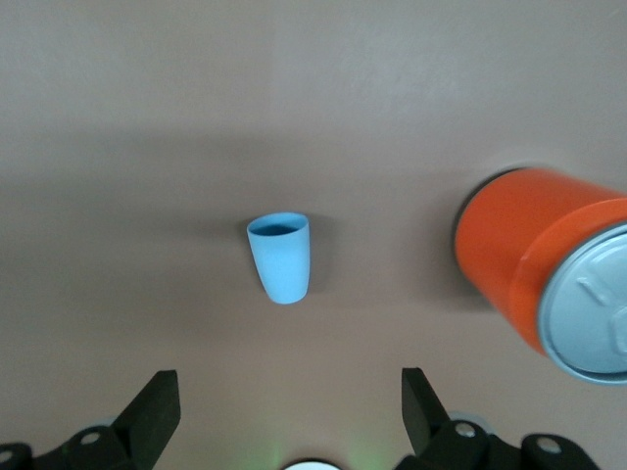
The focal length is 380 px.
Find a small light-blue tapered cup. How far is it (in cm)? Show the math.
Pixel: (280, 258)
Edges: (278, 212), (278, 304)
Size in pixels = 304 - 212 = 92 px
Actual size ≈ 12.3 cm
Depth = focal length × actual size / size in pixels = 380 × 12.3 / 92 = 50.8 cm
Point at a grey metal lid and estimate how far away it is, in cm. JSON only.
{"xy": [554, 285], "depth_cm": 32.5}
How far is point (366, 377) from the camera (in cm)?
60.3
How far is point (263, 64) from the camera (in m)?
0.453
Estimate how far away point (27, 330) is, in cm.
57.9
